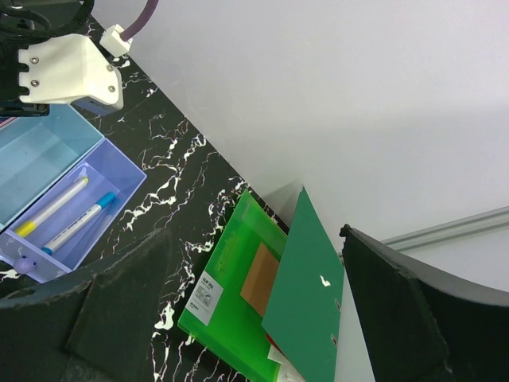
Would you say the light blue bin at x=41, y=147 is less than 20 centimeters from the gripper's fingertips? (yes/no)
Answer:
no
